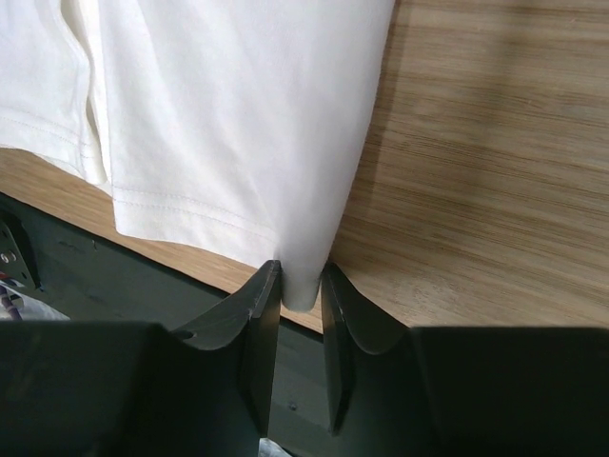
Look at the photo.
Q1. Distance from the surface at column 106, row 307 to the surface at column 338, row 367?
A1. ~24.2 cm

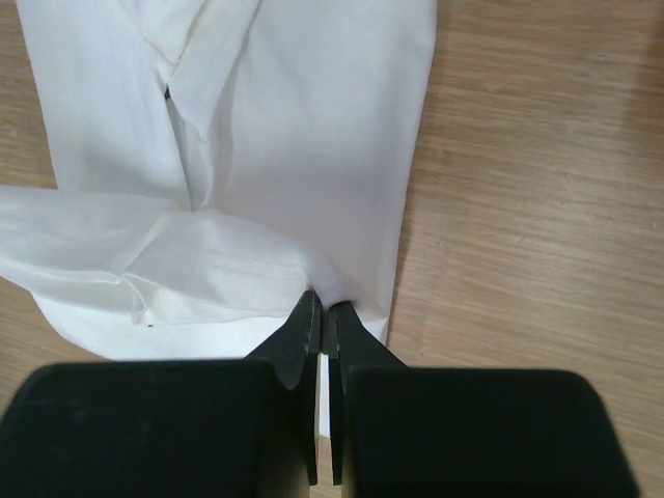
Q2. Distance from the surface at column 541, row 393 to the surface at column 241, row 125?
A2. ~20.8 cm

